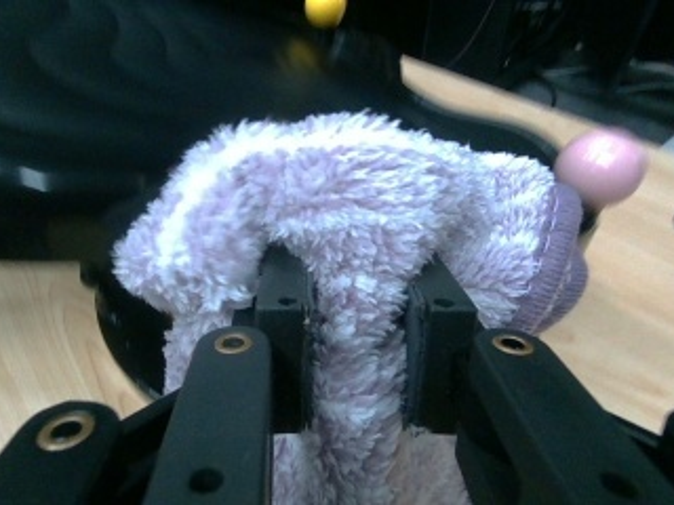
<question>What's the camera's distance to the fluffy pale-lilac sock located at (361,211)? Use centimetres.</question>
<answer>9.3</answer>
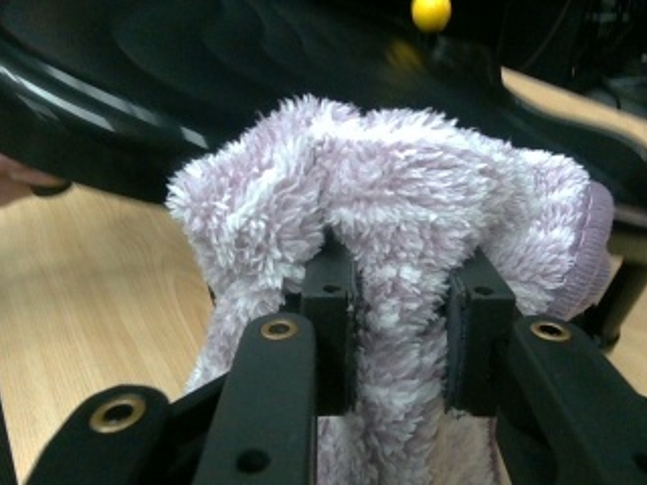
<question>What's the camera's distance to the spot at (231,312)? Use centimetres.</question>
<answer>10.0</answer>
